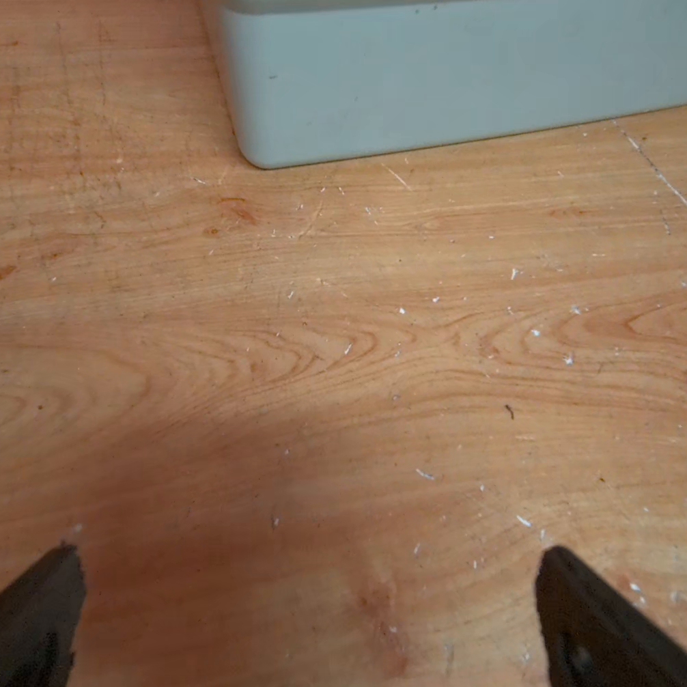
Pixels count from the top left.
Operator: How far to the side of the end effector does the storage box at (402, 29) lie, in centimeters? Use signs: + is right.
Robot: 4.1
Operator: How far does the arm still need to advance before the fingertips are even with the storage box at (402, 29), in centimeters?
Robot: 15.6
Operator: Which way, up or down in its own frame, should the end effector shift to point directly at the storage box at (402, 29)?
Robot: up
